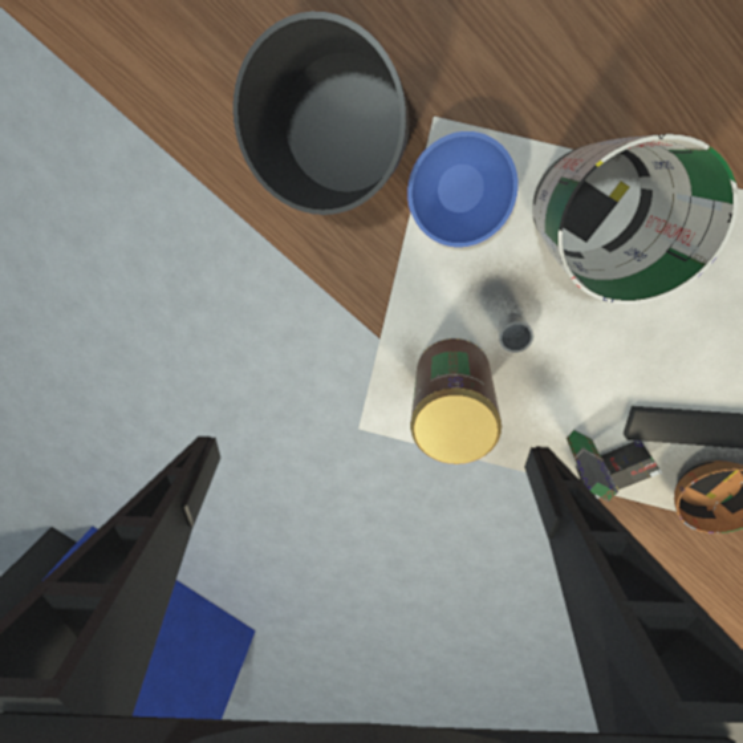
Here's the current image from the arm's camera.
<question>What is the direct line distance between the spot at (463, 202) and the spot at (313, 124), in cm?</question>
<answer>Approximately 14.0 centimetres</answer>
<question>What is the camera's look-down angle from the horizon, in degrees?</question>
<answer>Approximately 62 deg</answer>
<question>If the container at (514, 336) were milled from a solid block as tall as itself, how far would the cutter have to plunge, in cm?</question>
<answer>Approximately 2.5 centimetres</answer>
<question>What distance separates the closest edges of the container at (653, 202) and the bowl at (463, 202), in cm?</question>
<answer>Approximately 1.6 centimetres</answer>
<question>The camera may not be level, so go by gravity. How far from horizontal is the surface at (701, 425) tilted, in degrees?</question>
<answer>Approximately 0 deg</answer>
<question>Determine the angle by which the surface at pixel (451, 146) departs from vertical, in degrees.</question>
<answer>Approximately 32 deg</answer>
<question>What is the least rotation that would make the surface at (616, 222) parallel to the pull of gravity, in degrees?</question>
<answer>Approximately 90 deg</answer>
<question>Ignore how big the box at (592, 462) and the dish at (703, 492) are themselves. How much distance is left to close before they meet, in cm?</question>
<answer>Approximately 9.1 centimetres</answer>
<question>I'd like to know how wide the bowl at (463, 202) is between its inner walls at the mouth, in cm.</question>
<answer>Approximately 7.8 centimetres</answer>
